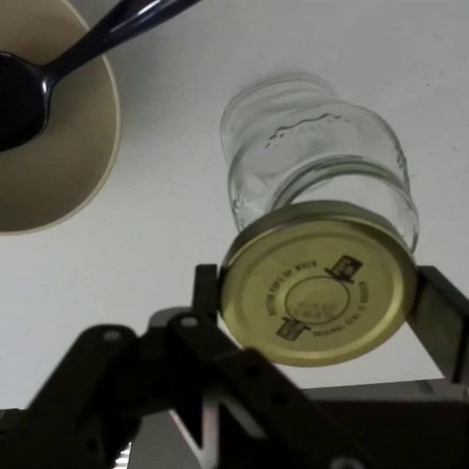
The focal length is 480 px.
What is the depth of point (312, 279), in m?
0.149
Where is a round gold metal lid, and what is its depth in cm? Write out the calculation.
Pixel: (318, 274)
Edge pixels: (222, 283), (415, 283)
Apparent span = 415 - 222 = 193 px
Actual span ≈ 6.1 cm
Distance from the camera = focal length · actual span / apparent span = 480 · 6.1 / 193 = 15.2 cm
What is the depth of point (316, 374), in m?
0.436
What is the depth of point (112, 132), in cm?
26.2
